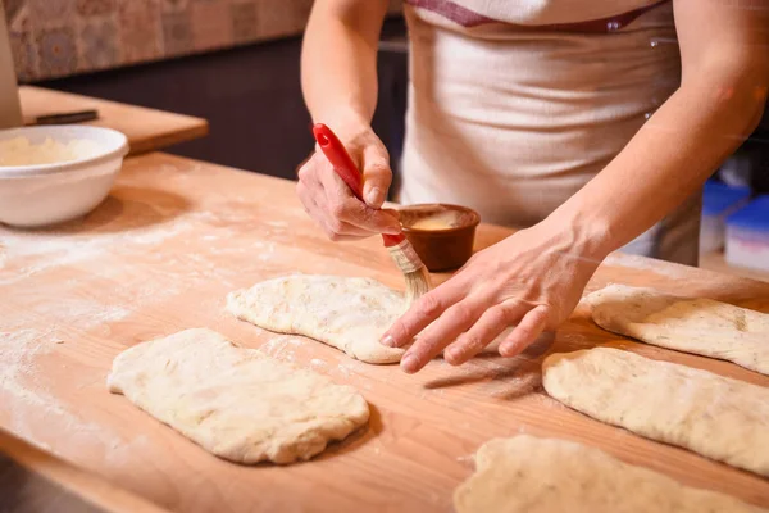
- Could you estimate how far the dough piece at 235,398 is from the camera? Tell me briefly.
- Its depth is about 36.6 inches.
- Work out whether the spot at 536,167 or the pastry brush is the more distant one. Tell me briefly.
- The spot at 536,167.
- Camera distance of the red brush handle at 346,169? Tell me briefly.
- Its depth is about 41.3 inches.
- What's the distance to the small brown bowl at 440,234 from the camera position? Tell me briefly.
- Close to 44.0 inches.
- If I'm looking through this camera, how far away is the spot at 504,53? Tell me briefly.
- Roughly 48.5 inches from the viewpoint.
